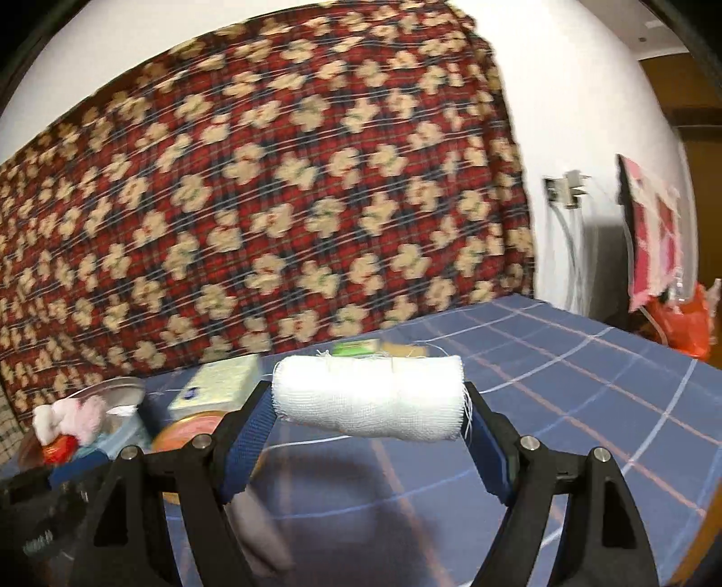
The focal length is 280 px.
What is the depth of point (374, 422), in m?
0.100
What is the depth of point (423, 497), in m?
0.172
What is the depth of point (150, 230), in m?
0.385
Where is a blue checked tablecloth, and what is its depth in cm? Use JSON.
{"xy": [587, 384], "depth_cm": 23.9}
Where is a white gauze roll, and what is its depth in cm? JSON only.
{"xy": [370, 398], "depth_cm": 10.1}
